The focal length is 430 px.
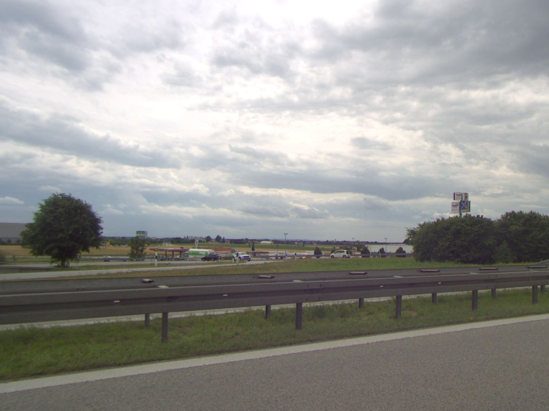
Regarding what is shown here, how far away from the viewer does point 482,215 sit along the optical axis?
4581 centimetres

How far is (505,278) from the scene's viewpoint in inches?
322

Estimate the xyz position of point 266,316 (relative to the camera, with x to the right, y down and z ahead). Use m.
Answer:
(-0.12, 1.82, 7.31)

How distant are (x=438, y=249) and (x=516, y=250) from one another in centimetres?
848

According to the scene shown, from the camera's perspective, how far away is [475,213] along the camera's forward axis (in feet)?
149

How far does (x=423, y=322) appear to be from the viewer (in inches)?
263

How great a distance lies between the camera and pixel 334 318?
702 cm

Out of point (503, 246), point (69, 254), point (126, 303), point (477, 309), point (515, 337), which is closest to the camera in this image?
point (126, 303)

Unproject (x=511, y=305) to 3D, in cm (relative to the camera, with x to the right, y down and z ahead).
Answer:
(471, 190, 807)

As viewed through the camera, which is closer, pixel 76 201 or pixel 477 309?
pixel 477 309

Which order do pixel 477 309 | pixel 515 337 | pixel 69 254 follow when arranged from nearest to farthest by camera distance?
pixel 515 337 < pixel 477 309 < pixel 69 254

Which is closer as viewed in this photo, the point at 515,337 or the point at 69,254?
the point at 515,337

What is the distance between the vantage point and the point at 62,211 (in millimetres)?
45294

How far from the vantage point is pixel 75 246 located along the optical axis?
45.7 m

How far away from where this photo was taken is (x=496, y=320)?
6.89 m

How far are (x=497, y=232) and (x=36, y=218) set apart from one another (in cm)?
4847

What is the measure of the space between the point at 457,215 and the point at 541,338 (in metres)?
45.0

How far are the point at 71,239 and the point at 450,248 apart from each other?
40.4m

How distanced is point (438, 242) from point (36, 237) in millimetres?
42220

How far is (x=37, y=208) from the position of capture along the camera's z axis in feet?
152

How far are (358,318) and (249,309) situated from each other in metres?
2.00

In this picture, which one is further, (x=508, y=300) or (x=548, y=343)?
(x=508, y=300)

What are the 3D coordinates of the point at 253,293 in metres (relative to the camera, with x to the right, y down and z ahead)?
(-0.28, 1.17, 5.96)
